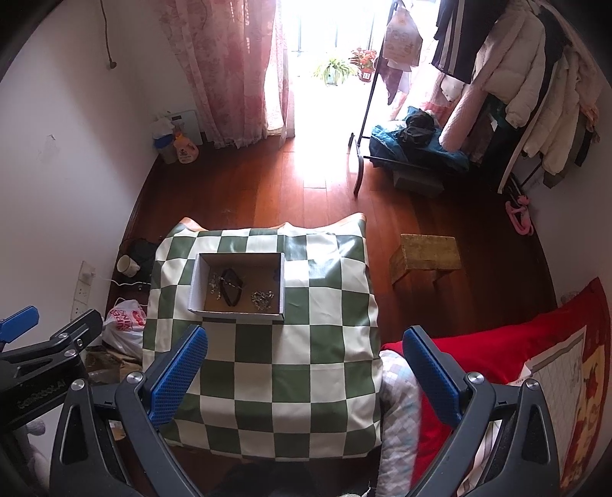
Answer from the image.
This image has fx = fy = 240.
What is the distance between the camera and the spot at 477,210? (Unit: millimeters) 1240 millimeters.
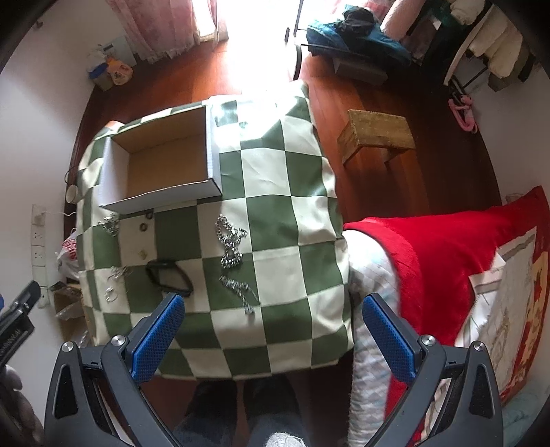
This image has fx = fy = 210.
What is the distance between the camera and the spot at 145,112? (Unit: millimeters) 816 millimeters.
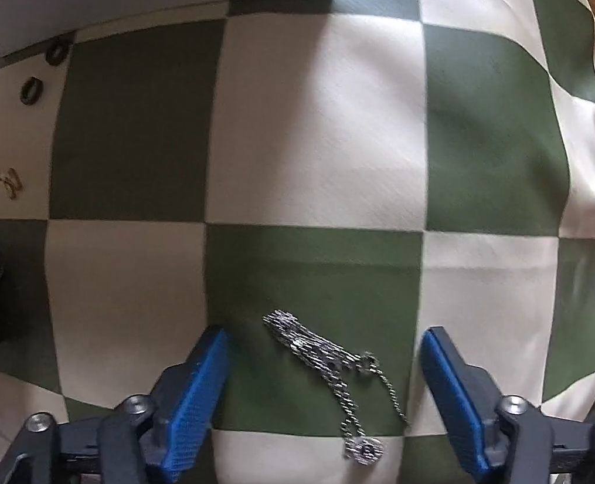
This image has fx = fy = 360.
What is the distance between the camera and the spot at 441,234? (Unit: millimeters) 116 millimeters.
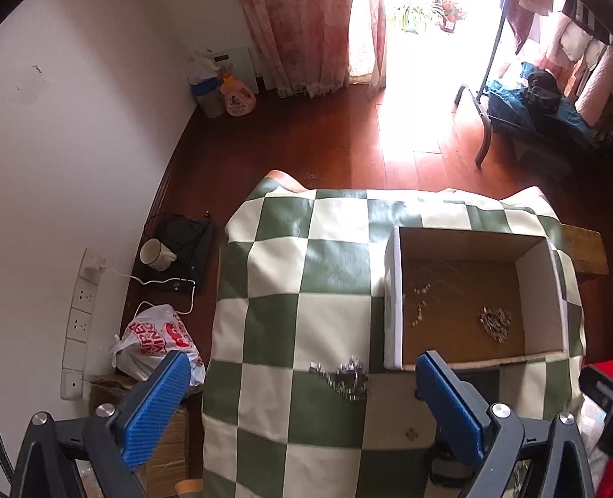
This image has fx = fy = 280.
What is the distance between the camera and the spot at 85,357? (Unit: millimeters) 554 millimeters.
